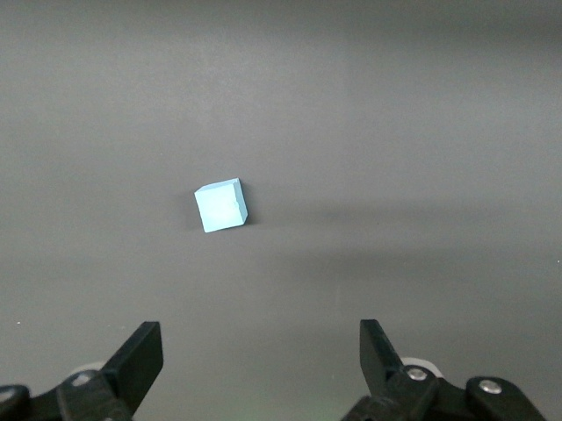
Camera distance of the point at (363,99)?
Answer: Measured from the camera, the point at (363,99) is 51.1 centimetres away.
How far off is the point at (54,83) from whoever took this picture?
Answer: The point at (54,83) sits 51.1 centimetres from the camera.
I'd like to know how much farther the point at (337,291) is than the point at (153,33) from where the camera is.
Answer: Relative to the point at (153,33), the point at (337,291) is further back by 8.9 centimetres.
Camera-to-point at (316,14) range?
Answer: In camera coordinates, the point at (316,14) has a depth of 48.5 centimetres.
